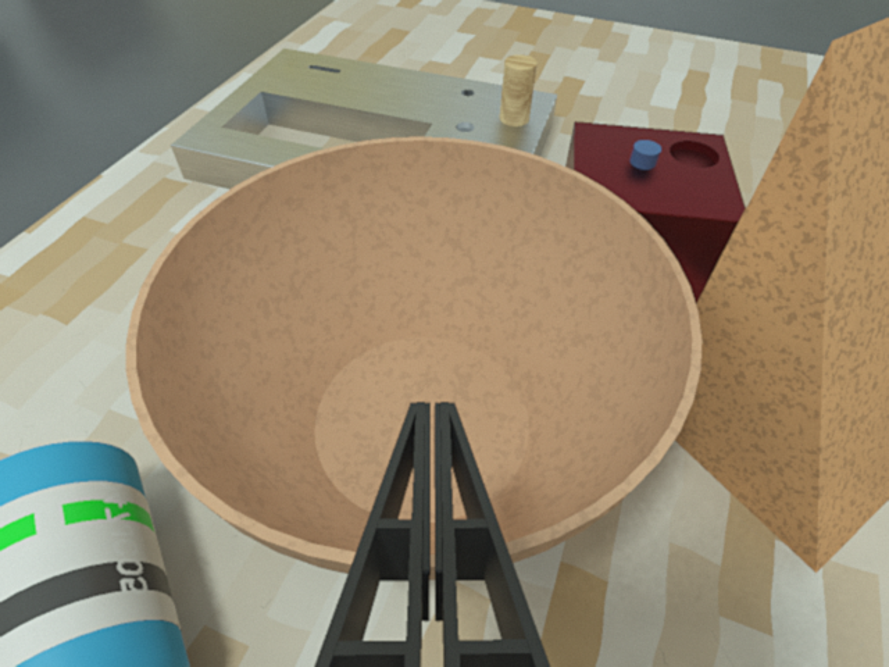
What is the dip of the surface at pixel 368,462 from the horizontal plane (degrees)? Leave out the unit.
0

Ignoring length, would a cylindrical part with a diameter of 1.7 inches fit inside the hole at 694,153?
no

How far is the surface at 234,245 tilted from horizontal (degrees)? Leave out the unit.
76

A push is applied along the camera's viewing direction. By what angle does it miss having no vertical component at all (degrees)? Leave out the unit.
50

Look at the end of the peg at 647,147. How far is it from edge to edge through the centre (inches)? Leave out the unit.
0.5

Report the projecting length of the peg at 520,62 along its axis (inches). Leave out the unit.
1.3

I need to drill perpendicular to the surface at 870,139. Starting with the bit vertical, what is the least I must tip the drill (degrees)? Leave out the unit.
62

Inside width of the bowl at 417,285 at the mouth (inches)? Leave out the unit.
6.0

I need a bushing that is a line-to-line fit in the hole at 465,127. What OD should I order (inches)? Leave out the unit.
0.4

